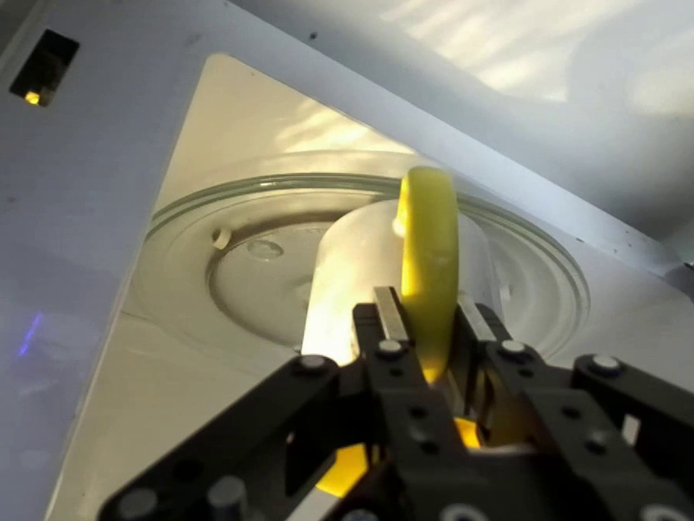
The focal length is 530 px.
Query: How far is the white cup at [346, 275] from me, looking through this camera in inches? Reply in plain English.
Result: I'd say 7.7in.
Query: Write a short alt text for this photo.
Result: Gripper at a yellow-handled white cup on a glass plate
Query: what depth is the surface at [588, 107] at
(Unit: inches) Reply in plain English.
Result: That's 9.9in.
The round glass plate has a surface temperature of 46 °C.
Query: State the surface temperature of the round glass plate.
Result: 46 °C
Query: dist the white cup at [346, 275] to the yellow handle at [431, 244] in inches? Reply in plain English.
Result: I'd say 1.8in.
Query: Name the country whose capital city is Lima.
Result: Peru
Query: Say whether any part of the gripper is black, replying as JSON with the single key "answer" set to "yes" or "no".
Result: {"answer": "yes"}
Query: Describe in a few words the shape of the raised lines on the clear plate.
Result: Concentric circular rings
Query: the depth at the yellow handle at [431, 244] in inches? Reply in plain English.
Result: Approximately 6.2in.
